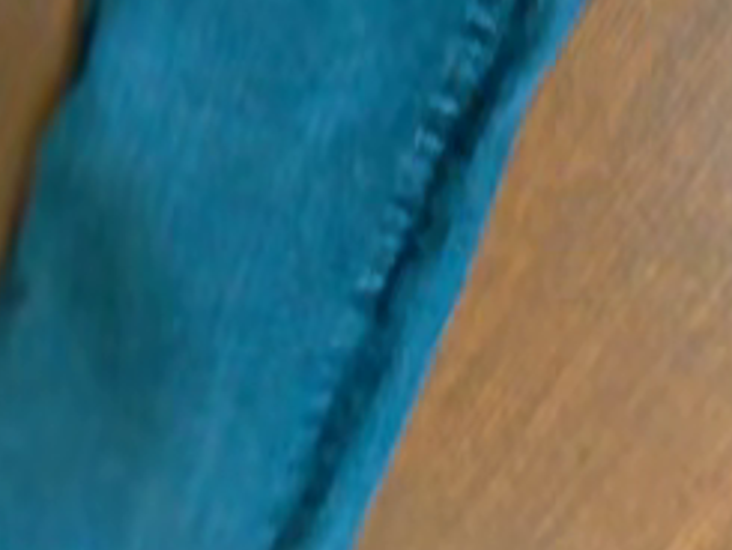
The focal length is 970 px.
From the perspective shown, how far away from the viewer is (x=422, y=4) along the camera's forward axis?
270mm

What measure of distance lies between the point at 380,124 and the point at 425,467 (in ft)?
0.359

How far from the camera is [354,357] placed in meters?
0.300

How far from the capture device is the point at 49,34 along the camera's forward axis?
0.301 meters

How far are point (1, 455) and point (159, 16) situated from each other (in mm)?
147

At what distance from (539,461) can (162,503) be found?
0.122m

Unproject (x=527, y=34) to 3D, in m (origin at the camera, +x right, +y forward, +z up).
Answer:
(0.044, 0.267, 0.065)

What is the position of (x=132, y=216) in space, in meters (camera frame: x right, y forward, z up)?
(-0.070, 0.292, 0.017)

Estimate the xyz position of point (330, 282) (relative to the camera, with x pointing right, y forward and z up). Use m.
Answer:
(-0.011, 0.294, -0.002)

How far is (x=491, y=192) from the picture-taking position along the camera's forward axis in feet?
0.921

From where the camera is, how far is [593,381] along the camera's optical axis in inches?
11.45

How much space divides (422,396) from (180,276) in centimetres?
8.3

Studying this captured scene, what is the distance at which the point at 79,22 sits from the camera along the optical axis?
29.7cm

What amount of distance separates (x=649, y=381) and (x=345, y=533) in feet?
0.361

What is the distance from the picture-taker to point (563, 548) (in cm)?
30.5

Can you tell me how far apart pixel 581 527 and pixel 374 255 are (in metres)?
0.107

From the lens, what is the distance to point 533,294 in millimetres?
289

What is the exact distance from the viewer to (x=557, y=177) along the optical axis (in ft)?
0.917
